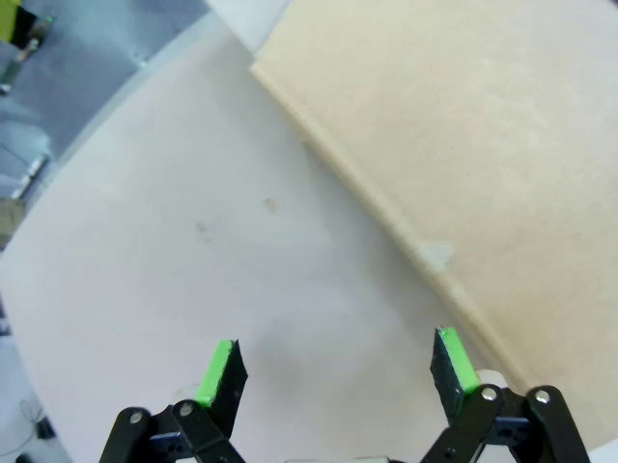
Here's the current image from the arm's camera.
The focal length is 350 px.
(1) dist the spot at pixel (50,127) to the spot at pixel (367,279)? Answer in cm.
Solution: roughly 192 cm
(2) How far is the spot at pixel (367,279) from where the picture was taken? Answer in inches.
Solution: roughly 9 in
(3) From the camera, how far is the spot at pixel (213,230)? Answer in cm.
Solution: roughly 26 cm
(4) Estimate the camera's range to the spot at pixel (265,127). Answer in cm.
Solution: roughly 26 cm
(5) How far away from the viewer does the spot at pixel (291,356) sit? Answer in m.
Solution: roughly 0.24 m
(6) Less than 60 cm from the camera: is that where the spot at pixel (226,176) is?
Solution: yep
